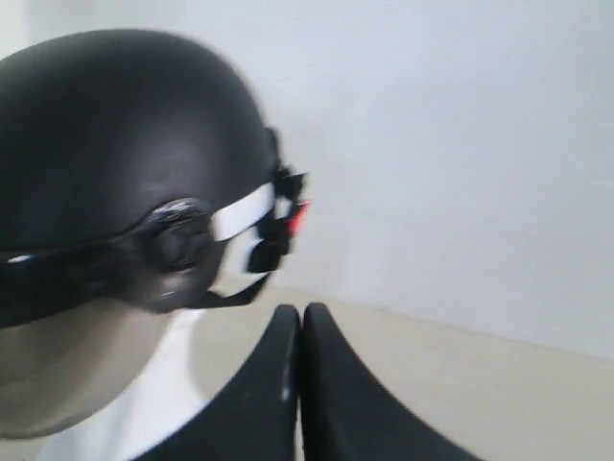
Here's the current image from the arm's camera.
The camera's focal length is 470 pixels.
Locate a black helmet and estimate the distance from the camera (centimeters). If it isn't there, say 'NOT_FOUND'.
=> (x=106, y=133), 22.7 cm
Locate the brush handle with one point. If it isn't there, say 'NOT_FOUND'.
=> NOT_FOUND
